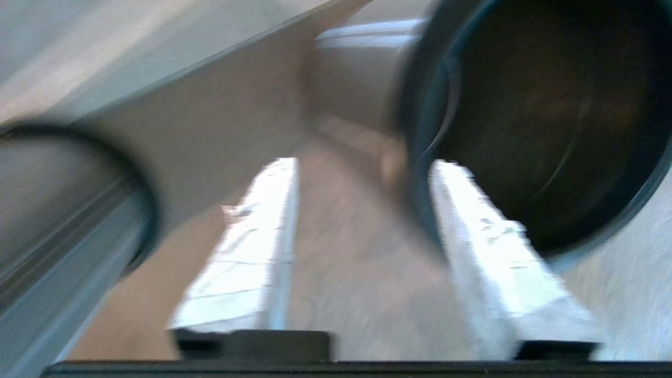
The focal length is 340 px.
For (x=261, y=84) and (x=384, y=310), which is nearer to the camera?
(x=261, y=84)

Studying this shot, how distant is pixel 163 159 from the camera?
465 mm

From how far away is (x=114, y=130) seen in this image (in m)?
0.44

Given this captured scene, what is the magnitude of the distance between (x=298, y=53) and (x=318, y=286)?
37.8cm

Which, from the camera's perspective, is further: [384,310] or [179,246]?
[384,310]

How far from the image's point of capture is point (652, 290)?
86.0 cm

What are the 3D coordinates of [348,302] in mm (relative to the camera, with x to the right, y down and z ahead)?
(22, 202, 620)

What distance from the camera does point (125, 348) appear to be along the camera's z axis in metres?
0.53

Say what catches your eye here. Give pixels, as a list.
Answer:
- loose steel sleeve [535, 115]

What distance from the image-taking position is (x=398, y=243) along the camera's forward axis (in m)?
0.61

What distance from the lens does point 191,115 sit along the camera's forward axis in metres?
0.46

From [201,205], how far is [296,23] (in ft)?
0.95

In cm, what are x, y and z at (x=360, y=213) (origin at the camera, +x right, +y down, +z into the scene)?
(4.2, 3.5, 57.2)

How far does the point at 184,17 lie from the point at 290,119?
0.18 m

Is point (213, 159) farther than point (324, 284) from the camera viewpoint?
No

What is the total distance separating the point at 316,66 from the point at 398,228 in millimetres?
305

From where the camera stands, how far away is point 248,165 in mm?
498

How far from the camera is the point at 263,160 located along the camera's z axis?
50.1 cm
